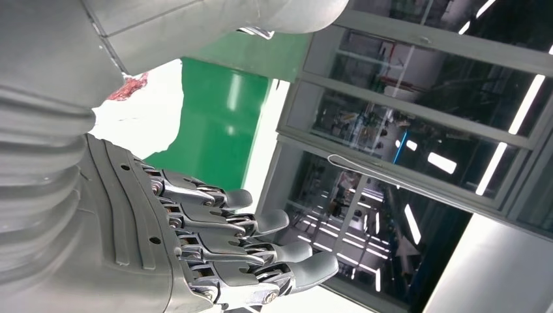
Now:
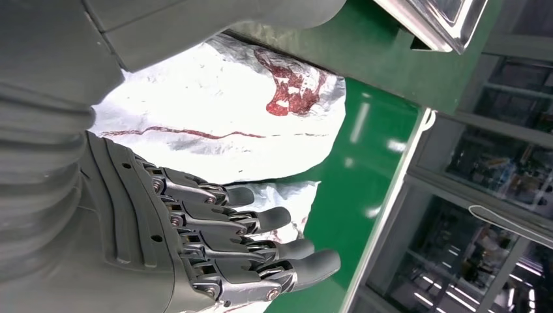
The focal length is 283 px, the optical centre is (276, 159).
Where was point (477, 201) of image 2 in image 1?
[335, 151]
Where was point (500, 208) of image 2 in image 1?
[352, 154]
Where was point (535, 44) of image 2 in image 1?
[367, 19]
